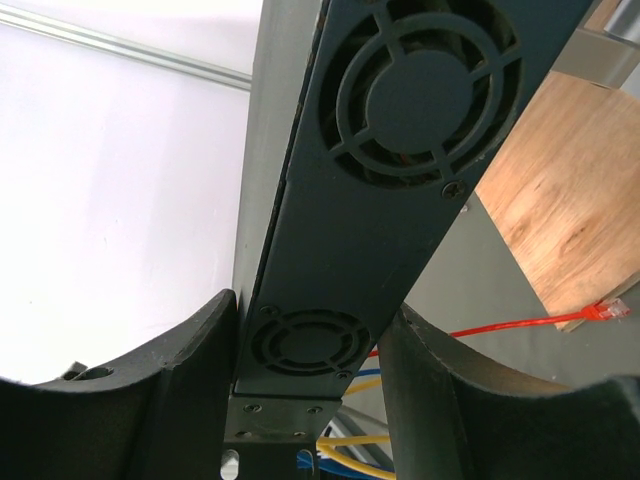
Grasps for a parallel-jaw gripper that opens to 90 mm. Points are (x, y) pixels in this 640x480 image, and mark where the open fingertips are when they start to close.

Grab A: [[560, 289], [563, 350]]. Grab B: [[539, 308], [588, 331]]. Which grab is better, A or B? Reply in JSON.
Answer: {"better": "A", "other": "slips"}

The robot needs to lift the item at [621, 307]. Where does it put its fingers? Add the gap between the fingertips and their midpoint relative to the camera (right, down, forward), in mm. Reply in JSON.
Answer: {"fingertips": [[562, 290], [573, 348]], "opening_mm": 51, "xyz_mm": [216, 65, 338]}

